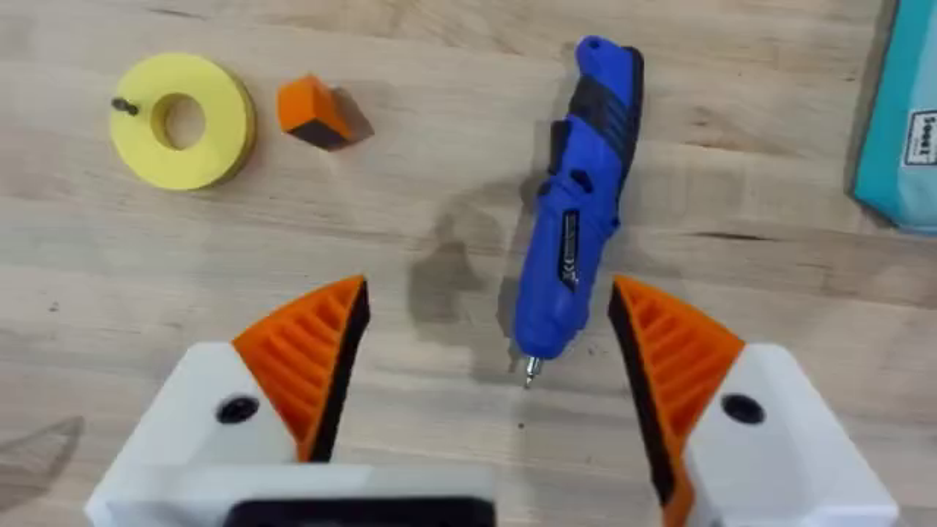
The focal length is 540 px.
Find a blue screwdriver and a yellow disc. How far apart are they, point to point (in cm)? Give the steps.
Blue screwdriver: pixel (593, 138), depth ≈ 32.9 cm
Yellow disc: pixel (170, 75), depth ≈ 34.6 cm
Gap across the image ≈ 27.4 cm
Depth gap = 34.6 - 32.9 = 1.7 cm
Straight-line distance = √(gap across the image² + depth gap²) = √(27.4² + 1.7²) = 27.5 cm
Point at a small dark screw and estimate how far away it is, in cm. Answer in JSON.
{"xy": [119, 103], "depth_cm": 33.5}
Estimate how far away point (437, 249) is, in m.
0.372
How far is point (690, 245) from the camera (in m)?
0.372
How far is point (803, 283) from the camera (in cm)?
37.5
